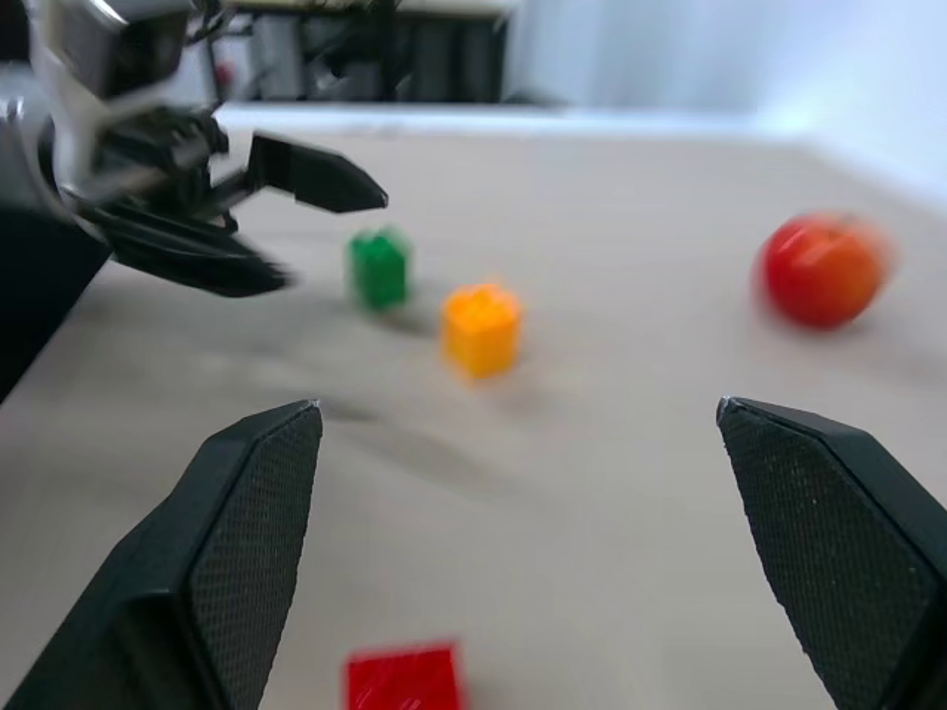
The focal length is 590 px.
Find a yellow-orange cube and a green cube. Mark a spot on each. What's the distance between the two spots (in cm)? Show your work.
Yellow-orange cube: at (480, 327), depth ≈ 31.5 cm
Green cube: at (381, 266), depth ≈ 36.1 cm
Difference in the image plane ≈ 7.2 cm
Depth difference = 36.1 - 31.5 = 4.6 cm
Straight-line distance = √(difference in the image plane² + depth difference²) = √(7.2² + 4.6²) = 8.5 cm
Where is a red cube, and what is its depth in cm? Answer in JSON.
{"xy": [404, 681], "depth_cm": 14.9}
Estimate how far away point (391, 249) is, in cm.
36.0
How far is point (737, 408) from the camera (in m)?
0.098
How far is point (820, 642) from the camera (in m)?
0.074
